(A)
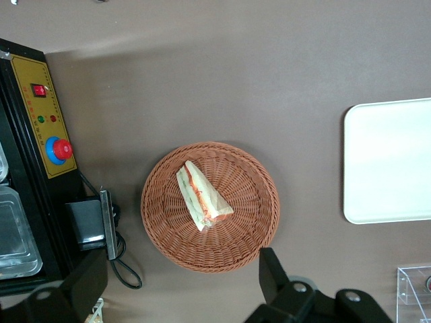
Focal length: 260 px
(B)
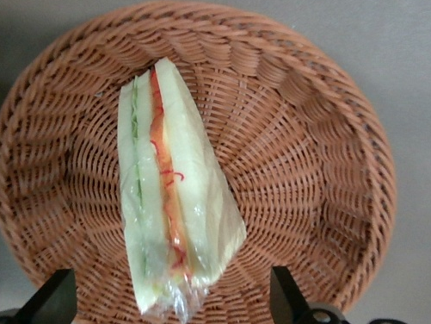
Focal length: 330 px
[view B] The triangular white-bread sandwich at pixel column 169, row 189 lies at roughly 18 cm from the camera.
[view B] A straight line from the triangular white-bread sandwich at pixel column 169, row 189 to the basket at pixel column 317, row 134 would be 12 cm long.
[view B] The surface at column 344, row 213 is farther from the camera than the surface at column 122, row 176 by 5 cm.
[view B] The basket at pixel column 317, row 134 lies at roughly 25 cm from the camera.
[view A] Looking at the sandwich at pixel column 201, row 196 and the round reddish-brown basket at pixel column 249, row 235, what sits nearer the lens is the sandwich.
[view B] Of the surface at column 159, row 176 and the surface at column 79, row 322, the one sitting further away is the surface at column 79, row 322.
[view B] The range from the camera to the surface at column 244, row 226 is 27 cm.
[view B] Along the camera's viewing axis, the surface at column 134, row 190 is 19 cm out.
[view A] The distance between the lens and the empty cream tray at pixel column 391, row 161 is 56 cm.
